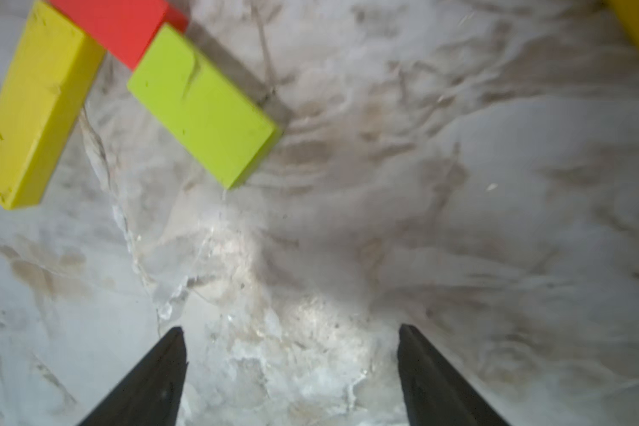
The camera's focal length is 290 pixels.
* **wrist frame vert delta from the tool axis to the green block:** Up 6.1 cm
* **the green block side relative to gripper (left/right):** Left
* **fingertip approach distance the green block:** 5.0 cm
